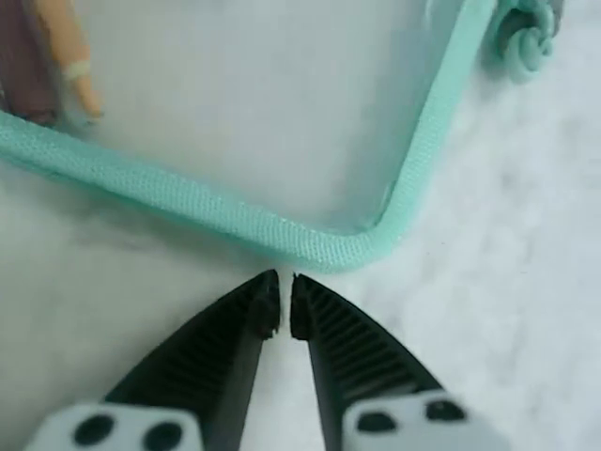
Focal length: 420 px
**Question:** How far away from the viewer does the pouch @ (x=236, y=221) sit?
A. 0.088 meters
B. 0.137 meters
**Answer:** B

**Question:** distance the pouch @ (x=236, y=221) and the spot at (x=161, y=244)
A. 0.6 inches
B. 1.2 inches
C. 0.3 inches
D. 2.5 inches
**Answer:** B

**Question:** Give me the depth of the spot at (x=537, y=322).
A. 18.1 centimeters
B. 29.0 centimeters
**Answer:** A

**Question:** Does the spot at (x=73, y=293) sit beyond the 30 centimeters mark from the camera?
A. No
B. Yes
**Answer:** A

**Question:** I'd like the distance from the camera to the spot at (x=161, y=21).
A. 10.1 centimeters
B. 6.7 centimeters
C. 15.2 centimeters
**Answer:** C

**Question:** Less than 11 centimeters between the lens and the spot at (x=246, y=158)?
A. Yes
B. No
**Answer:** B

